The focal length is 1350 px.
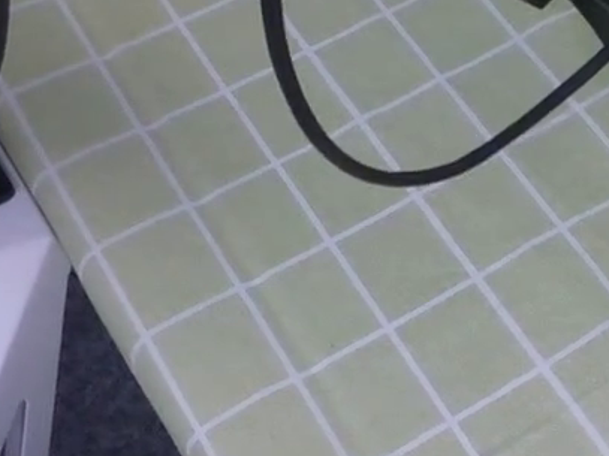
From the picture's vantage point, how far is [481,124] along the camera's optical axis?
565 mm

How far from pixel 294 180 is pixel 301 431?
116 millimetres

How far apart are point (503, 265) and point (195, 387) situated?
125 millimetres

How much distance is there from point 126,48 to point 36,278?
0.112m

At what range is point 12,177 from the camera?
61.1cm

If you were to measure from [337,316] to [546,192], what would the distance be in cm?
9.8

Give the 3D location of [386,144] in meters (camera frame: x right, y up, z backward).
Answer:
(0.034, 0.035, -0.568)

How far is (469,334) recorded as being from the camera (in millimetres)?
508

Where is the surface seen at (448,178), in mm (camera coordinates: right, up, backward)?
(57, 20, -547)

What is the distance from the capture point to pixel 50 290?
60.2cm

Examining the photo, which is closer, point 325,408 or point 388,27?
point 325,408

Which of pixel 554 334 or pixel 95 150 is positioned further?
pixel 95 150

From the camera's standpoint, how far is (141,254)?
561 mm

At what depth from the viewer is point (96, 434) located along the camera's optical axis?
141.8 centimetres

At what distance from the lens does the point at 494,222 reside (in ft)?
1.755

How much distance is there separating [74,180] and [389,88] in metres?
0.136

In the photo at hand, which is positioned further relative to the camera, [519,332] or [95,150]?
[95,150]

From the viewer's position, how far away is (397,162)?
56.2cm

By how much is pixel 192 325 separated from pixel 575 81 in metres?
0.178

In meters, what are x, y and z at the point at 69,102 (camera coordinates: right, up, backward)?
(-0.099, 0.054, -0.617)

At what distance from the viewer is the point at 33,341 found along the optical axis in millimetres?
600
